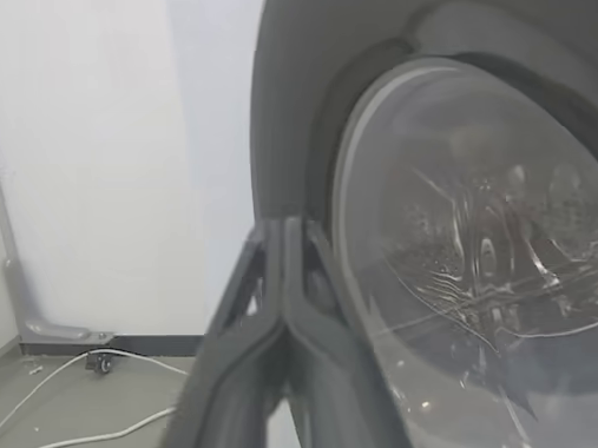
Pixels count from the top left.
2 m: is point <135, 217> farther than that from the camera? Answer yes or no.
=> no
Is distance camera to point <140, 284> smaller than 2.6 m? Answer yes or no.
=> yes
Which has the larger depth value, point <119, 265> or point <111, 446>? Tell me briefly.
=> Point <119, 265> is further away.
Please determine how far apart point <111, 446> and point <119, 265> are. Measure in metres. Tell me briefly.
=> I'd say 0.37 m.
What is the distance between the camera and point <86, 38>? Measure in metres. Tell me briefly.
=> 1.09 m.
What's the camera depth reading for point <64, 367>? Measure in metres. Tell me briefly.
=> Estimated at 1.29 m.
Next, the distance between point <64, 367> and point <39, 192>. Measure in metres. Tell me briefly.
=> They're about 0.39 m apart.
